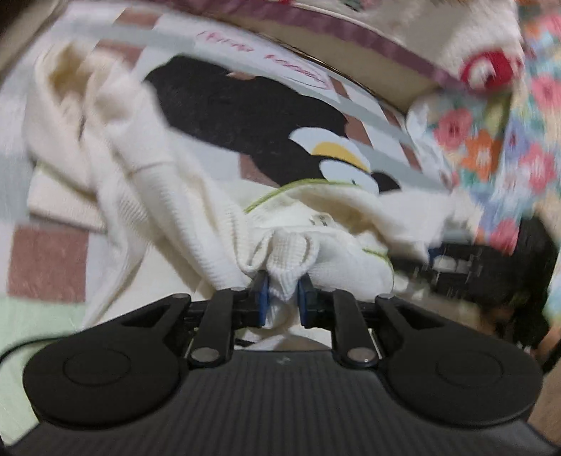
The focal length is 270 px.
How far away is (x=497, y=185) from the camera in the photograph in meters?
0.637

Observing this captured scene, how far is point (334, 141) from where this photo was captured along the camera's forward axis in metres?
0.390

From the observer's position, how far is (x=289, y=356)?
65 mm

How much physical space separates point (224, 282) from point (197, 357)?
10.6 centimetres

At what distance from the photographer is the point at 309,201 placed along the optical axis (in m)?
0.237

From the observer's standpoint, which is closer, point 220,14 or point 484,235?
point 220,14

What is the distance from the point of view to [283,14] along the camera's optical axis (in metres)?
0.397

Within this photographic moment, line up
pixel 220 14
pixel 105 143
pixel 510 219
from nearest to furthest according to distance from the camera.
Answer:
pixel 105 143, pixel 220 14, pixel 510 219

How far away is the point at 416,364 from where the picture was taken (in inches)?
2.19

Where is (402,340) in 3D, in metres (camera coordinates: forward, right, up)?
(0.066, 0.035, -0.033)

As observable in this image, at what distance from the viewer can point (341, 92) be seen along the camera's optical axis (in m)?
0.501

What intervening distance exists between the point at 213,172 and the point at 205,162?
0.014 metres

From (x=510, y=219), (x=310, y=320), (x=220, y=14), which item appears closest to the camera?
(x=310, y=320)

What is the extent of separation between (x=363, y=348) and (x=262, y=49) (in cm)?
50.5

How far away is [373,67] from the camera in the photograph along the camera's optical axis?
0.542m

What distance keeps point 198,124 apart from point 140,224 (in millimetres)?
142

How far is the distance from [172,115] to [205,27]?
252 mm

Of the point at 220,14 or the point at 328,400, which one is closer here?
the point at 328,400

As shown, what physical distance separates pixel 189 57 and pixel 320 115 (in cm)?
22.7

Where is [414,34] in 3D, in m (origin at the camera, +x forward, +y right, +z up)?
(0.436, 0.314, 0.447)

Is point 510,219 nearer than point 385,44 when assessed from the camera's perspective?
No

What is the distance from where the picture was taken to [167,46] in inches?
11.25

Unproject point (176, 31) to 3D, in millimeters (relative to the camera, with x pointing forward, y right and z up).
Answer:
(310, -165, 306)
